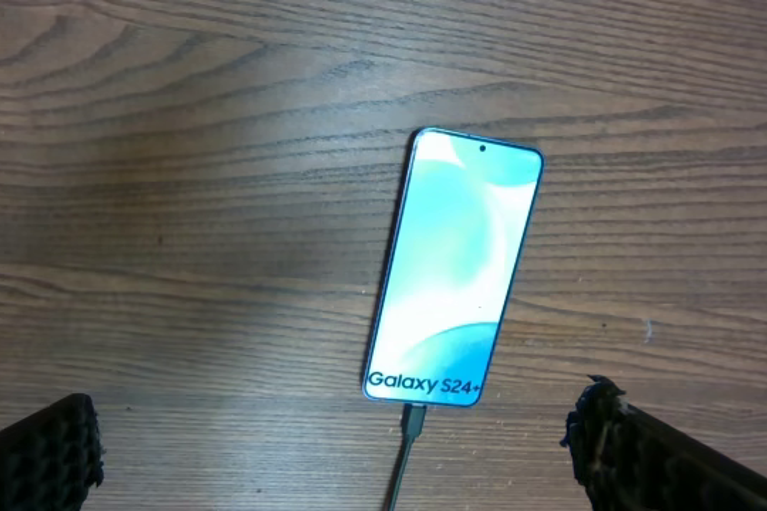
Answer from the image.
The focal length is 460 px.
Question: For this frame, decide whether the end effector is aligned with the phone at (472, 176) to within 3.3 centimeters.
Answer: nope

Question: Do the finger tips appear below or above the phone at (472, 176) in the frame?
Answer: below

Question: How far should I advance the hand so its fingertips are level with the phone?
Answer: 17.0 centimeters

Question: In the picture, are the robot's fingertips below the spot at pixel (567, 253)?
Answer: yep

